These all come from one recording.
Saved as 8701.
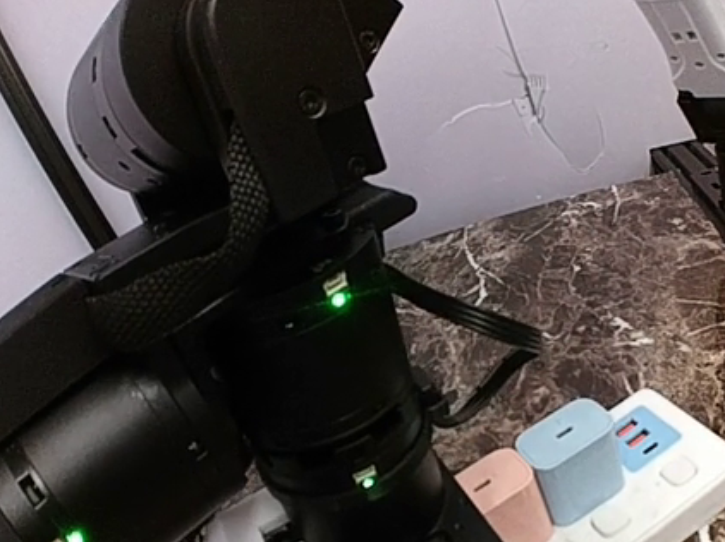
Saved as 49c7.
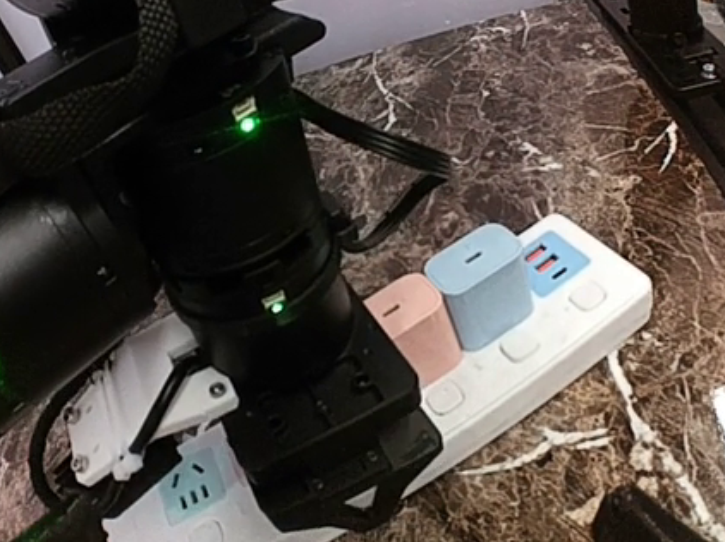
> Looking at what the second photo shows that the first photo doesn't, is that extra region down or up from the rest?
Down
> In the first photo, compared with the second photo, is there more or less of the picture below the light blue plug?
Less
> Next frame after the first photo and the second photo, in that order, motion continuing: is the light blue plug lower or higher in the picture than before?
Higher
